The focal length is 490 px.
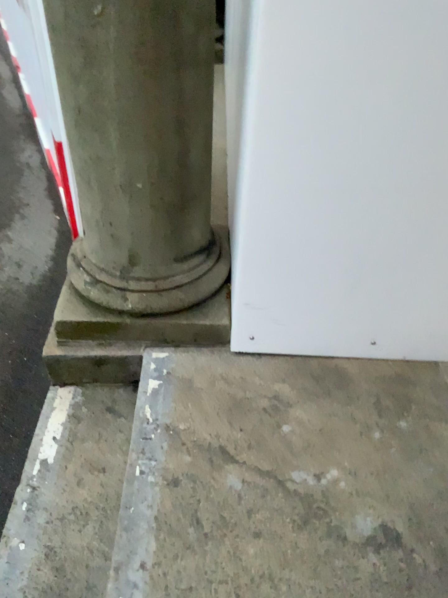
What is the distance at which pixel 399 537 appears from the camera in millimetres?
1195

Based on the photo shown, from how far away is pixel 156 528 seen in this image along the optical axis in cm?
120

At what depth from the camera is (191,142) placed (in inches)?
53.3

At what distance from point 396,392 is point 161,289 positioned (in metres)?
0.79

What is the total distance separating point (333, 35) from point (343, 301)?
0.74 m

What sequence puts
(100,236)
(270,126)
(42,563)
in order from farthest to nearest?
(100,236), (42,563), (270,126)

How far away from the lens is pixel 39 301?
2.08 meters

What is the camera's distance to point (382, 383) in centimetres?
154

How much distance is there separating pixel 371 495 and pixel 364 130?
90 cm

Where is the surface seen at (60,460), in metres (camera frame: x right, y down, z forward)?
(-0.49, 0.50, 1.48)

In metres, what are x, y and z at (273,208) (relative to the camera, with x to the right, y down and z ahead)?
(0.13, -0.22, 1.26)

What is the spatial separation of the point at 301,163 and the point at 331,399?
28.3 inches

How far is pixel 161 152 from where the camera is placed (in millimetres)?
1300

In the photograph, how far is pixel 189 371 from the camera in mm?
1545

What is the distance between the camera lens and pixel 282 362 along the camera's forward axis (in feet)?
5.23

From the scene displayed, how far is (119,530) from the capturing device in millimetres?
1318

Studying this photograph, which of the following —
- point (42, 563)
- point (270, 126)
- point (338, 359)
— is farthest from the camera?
point (338, 359)

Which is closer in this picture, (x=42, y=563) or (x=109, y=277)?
(x=42, y=563)

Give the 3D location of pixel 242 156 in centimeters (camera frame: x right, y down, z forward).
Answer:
(5, -32, 118)

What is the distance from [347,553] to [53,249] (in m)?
1.83

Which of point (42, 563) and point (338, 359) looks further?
point (338, 359)

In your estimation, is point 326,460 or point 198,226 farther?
point 198,226

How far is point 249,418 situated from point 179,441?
213mm
